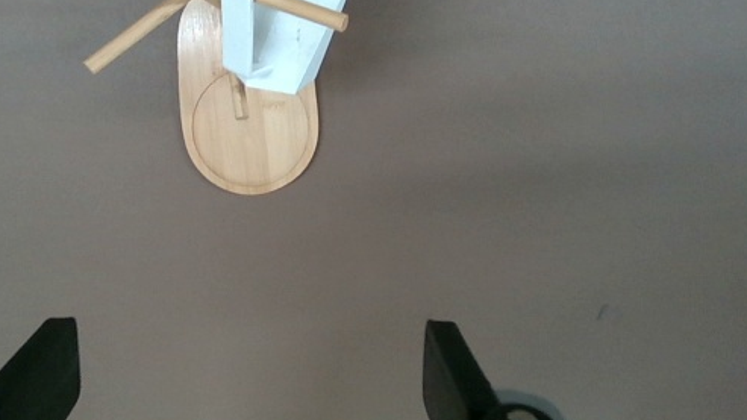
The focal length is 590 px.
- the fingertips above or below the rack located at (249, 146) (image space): below
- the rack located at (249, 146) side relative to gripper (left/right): left
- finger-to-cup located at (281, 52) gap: 23.4 cm
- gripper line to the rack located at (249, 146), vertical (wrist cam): up: 1.2 cm
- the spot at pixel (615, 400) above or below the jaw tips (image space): below
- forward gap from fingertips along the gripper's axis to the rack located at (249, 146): 43.5 cm
